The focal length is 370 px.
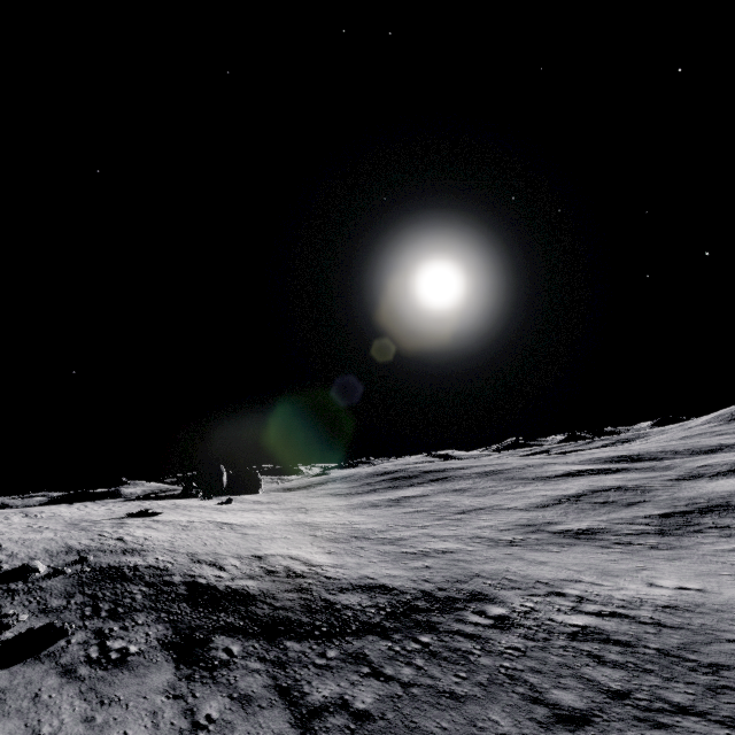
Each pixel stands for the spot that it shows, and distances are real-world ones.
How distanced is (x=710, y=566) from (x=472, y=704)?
684 inches

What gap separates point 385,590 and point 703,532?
2368cm

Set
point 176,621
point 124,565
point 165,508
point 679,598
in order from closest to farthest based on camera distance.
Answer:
point 679,598 < point 176,621 < point 124,565 < point 165,508

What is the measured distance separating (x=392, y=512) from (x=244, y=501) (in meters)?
39.1

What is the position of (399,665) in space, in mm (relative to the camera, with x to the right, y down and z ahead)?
(1260, 11892, 14664)

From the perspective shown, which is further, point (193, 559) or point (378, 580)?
point (193, 559)

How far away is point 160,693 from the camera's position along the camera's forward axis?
13914 millimetres

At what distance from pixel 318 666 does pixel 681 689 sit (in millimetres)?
12551

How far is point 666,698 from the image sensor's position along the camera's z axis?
11.3 metres

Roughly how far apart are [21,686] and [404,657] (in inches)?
583

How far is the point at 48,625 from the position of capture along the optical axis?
17.2 metres

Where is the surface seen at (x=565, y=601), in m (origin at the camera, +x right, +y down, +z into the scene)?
(9.85, 11.63, 18.28)

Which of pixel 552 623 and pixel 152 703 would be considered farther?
pixel 552 623

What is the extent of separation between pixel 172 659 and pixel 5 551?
19594 millimetres

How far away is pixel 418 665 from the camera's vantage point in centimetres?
1452

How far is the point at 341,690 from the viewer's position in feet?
44.3

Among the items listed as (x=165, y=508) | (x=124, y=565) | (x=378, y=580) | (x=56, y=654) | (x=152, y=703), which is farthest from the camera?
(x=165, y=508)

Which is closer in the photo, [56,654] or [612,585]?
[56,654]

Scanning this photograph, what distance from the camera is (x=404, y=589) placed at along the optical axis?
854 inches

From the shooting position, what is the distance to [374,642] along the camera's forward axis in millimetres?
16406

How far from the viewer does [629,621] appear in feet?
51.3

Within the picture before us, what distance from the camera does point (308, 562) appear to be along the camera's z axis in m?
27.4

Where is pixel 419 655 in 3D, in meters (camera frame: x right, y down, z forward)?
(2.16, 11.91, 15.21)
